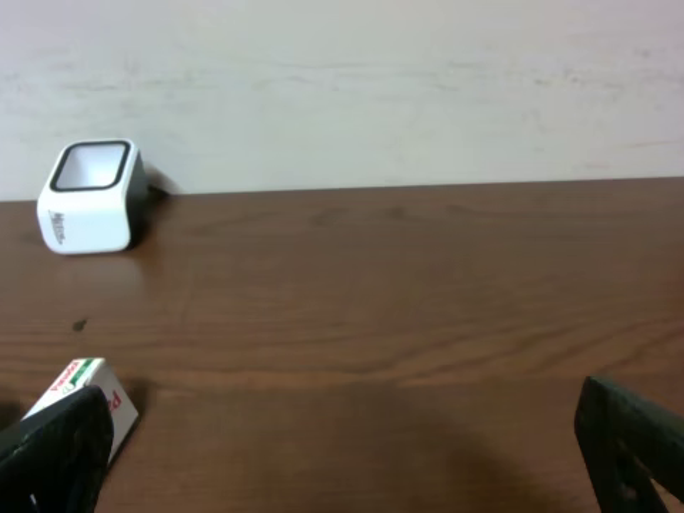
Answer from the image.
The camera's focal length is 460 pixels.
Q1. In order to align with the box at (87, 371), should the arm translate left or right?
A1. left

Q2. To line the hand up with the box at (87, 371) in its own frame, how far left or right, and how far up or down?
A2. left 14.3 centimeters, down 10.0 centimeters

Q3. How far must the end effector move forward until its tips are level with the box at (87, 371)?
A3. 14.0 centimeters

